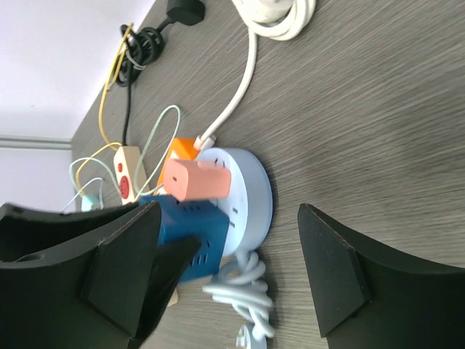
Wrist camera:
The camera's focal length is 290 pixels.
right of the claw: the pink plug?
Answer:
nope
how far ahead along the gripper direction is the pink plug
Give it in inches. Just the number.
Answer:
2.1
